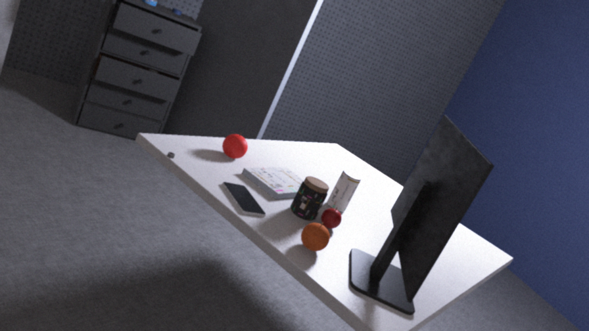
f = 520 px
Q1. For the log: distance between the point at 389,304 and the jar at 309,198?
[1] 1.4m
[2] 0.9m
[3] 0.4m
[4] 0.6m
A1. 3

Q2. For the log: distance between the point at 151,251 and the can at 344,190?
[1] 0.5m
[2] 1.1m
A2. 2

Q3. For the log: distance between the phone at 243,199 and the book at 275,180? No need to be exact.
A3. 0.2m

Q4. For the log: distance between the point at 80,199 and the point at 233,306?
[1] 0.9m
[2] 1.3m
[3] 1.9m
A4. 1

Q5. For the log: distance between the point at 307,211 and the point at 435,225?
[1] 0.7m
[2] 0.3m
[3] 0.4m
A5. 3

